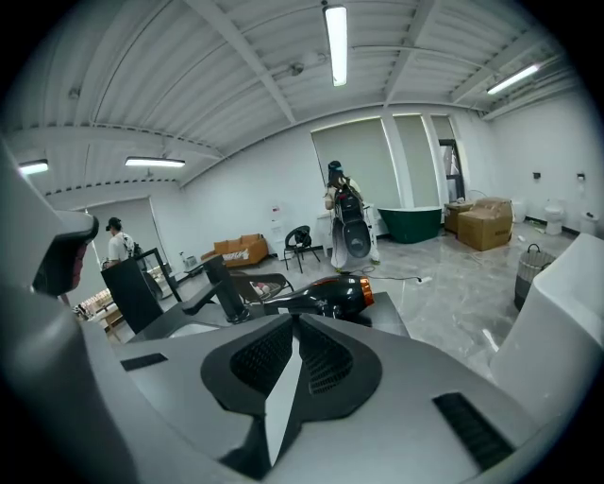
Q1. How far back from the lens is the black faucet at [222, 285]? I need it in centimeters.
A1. It's 33.2 centimeters away.

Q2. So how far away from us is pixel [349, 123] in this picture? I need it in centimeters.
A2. Pixel [349, 123] sits about 232.2 centimeters away.

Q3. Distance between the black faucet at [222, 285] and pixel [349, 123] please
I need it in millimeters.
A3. It's about 3452 millimeters.

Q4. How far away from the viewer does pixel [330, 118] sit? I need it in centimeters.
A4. About 235.9 centimeters.

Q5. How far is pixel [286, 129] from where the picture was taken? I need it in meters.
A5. It's roughly 2.573 meters from the lens.

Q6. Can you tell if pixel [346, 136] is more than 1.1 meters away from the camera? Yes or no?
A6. yes

